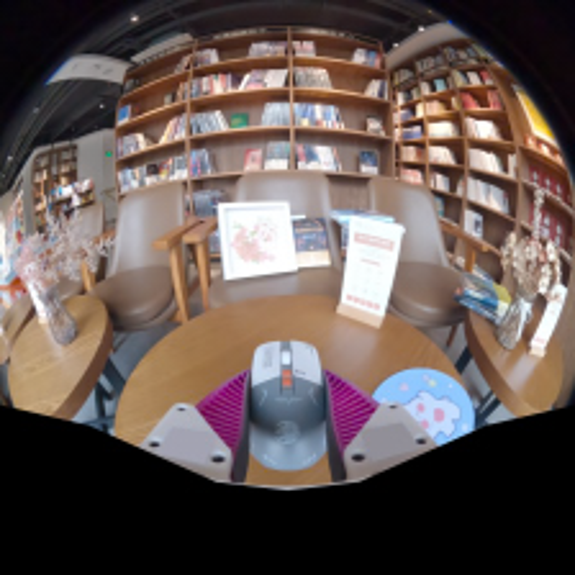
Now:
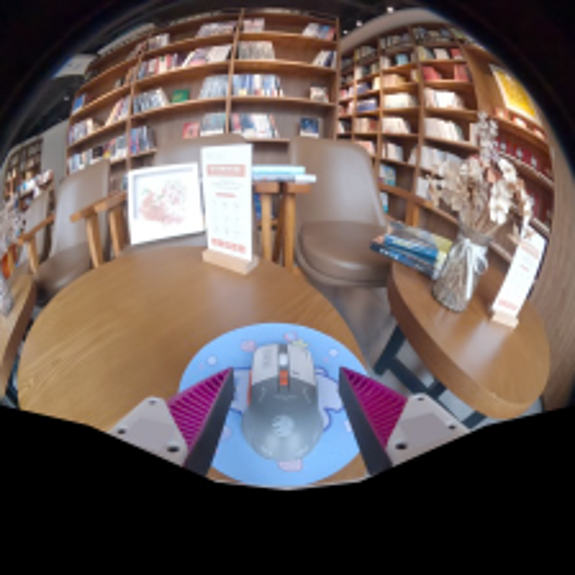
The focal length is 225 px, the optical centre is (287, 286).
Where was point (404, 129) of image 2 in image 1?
[450, 160]
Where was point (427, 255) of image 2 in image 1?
[491, 304]
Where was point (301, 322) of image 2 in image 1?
[428, 365]
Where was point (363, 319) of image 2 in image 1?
hidden
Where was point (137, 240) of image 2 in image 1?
[230, 275]
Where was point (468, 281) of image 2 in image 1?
[519, 328]
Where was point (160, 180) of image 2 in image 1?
[252, 217]
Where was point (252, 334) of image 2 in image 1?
[403, 377]
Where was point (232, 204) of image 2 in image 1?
[375, 270]
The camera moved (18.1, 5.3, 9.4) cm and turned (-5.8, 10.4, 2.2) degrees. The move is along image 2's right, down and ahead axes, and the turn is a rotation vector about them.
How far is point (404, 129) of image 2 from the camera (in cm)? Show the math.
Match in image 1: (450, 160)
Lens distortion: too large to triangulate
Depth by eye ≈ 178.7 cm
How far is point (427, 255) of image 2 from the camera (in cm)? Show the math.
Match in image 1: (491, 304)
Lens distortion: too large to triangulate
Depth by eye ≈ 44.3 cm
